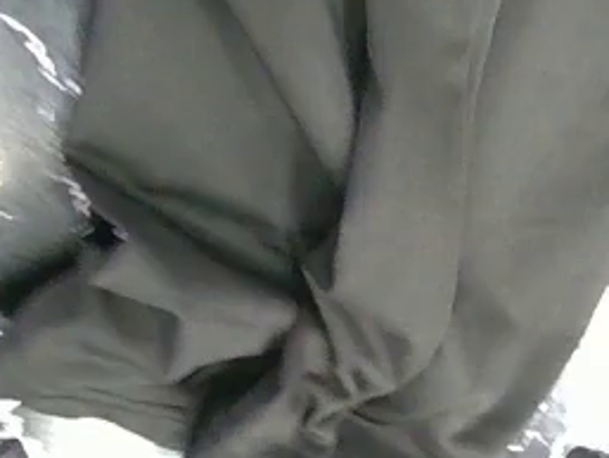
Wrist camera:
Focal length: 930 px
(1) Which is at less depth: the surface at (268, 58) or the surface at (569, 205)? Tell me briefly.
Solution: The surface at (268, 58) is in front.
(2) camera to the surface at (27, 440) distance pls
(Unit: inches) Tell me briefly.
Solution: Maybe 11.2 inches.
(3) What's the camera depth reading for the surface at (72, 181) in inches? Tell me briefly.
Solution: About 9.5 inches.
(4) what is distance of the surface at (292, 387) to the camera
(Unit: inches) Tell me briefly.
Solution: Close to 10.3 inches.
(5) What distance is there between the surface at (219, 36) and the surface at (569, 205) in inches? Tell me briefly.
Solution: Approximately 4.5 inches.
